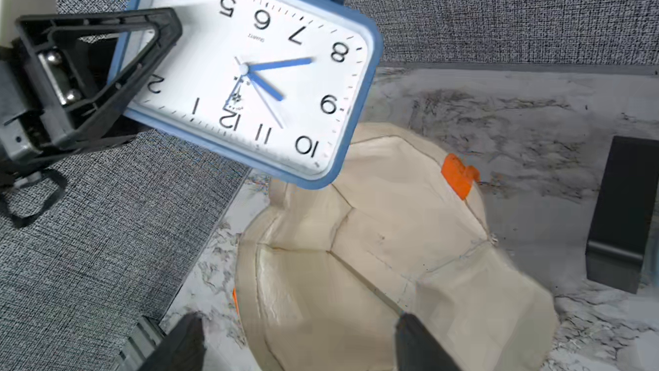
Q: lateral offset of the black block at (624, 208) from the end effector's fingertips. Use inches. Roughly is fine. right: 13
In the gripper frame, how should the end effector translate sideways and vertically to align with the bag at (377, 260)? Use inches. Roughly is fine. right: 5 and down: 11
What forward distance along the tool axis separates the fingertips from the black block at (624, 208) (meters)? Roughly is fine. 0.23
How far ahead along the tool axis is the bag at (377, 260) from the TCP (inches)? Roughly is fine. 13
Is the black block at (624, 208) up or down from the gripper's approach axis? down
